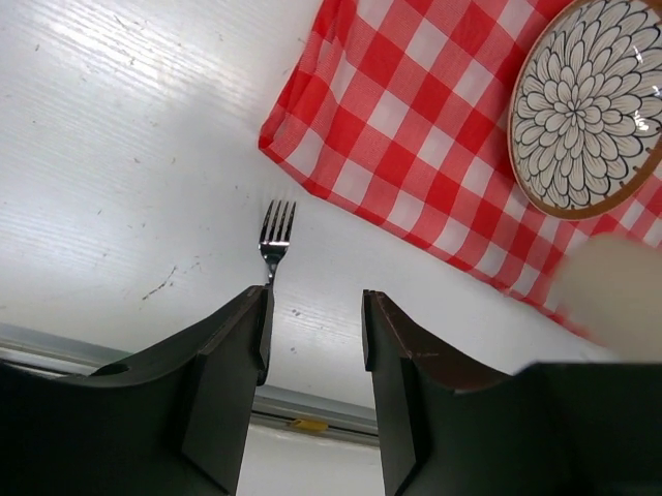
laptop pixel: Not in frame
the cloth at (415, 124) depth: 35.5 centimetres
